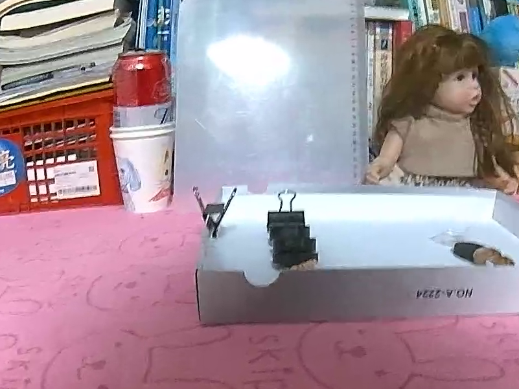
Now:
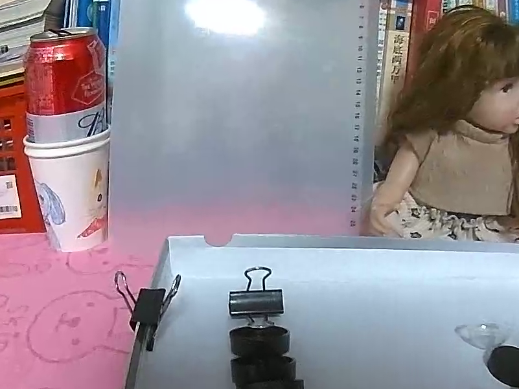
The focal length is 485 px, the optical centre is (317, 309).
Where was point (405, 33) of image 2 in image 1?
[388, 52]
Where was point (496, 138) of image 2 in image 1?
[458, 117]
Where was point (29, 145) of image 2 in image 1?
[115, 130]
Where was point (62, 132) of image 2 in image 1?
[142, 120]
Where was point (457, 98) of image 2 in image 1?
[424, 89]
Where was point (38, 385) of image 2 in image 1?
[132, 265]
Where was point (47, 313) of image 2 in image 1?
[132, 238]
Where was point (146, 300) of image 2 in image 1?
[212, 208]
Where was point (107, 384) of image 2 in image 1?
[183, 261]
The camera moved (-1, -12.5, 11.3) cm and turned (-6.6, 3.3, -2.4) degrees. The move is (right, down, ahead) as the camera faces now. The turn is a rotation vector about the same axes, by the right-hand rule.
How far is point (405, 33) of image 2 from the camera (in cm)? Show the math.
Same point in image 1: (388, 52)
Lens distortion: too large to triangulate
Estimated depth ≈ 41.5 cm
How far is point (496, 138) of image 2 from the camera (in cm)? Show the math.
Same point in image 1: (458, 117)
Lens distortion: too large to triangulate
Estimated depth ≈ 37.6 cm
